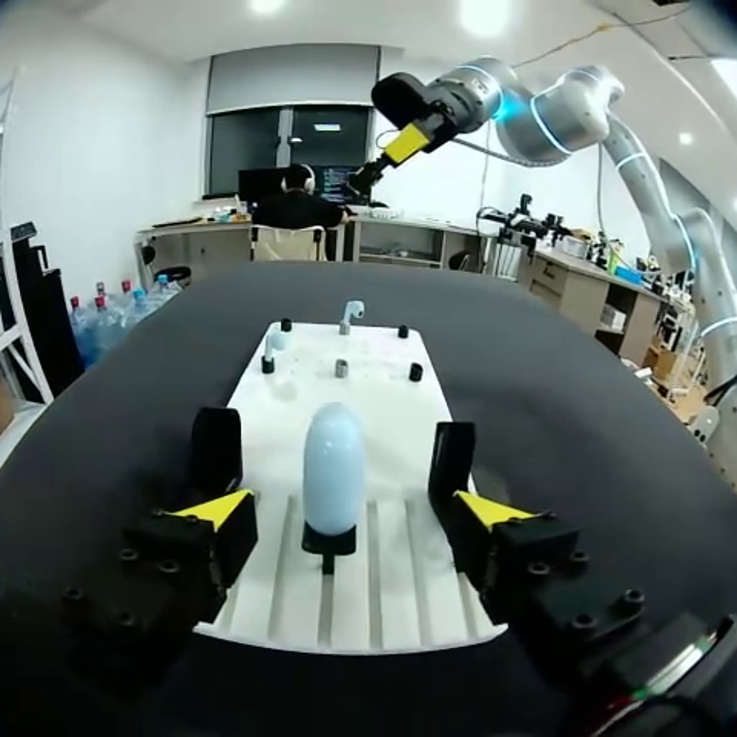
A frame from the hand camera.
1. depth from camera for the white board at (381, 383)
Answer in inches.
Roughly 10.0 inches from the viewpoint.
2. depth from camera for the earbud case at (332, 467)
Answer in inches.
Roughly 4.4 inches from the viewpoint.
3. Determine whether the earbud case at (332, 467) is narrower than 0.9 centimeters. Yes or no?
no
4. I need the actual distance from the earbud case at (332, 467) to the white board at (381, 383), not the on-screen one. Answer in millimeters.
Just about 150 millimeters.
